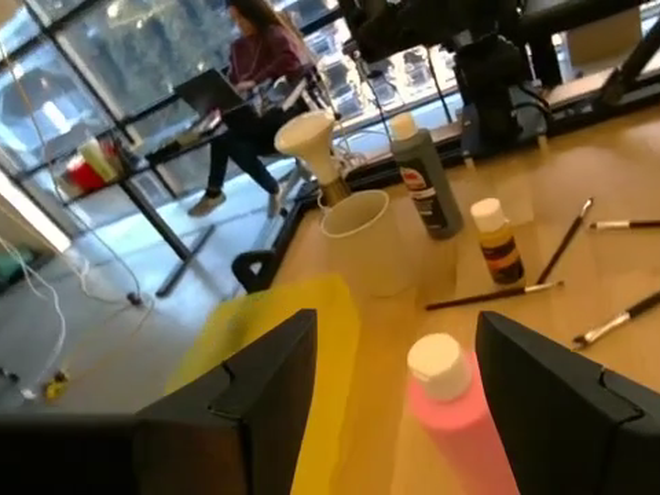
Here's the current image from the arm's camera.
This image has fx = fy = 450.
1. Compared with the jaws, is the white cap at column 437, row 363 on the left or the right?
right
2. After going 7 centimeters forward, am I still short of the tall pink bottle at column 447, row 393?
yes
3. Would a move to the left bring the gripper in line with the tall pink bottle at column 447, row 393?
no
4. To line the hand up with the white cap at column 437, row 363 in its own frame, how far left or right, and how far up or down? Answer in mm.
right: 30; down: 71
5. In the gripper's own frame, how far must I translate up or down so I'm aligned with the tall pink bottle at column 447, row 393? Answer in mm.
down: 88
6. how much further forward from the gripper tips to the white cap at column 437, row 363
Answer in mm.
90
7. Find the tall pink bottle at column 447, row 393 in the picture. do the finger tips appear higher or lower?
higher
